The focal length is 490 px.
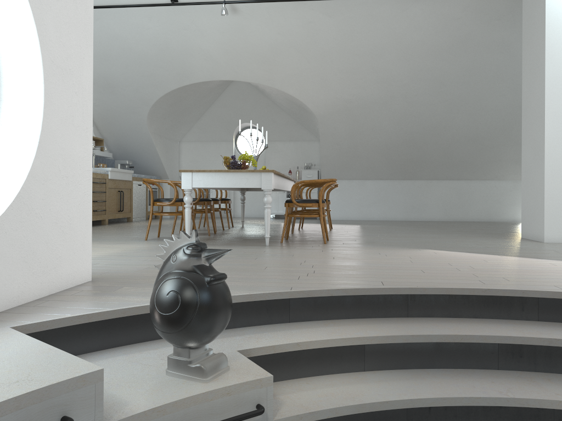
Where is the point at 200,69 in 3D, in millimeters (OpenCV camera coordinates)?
(-1448, -2272, 8759)

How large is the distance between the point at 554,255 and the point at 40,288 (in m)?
4.22

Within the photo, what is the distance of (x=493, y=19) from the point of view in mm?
7562

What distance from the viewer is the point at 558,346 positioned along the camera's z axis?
240 centimetres

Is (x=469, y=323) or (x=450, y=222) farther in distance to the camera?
(x=450, y=222)

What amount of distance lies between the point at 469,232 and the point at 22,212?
21.4ft

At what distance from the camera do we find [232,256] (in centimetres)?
418

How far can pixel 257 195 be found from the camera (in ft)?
39.7

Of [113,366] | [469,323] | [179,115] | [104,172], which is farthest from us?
[179,115]

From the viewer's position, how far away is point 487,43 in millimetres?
7908

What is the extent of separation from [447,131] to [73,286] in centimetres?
834

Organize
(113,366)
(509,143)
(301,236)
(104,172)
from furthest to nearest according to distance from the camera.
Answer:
1. (509,143)
2. (104,172)
3. (301,236)
4. (113,366)

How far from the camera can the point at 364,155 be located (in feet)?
33.8

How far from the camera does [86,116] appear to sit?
9.53ft

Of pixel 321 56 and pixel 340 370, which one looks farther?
pixel 321 56

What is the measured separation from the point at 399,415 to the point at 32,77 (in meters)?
2.39

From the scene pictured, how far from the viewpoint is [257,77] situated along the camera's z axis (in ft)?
28.9

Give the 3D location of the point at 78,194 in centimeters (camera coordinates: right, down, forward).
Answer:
(-117, -1, 282)

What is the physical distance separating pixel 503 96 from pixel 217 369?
8.48 metres

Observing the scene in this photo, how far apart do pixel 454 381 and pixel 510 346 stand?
39cm

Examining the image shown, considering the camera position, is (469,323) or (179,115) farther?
(179,115)

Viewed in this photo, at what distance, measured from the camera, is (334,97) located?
9.06 meters

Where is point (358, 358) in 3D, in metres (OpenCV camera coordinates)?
(0.38, 0.80, 2.41)
